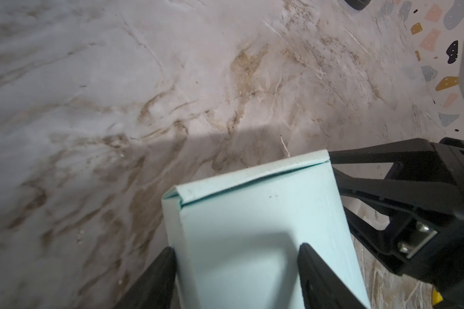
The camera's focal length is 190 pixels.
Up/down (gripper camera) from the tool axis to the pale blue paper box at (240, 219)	Up.
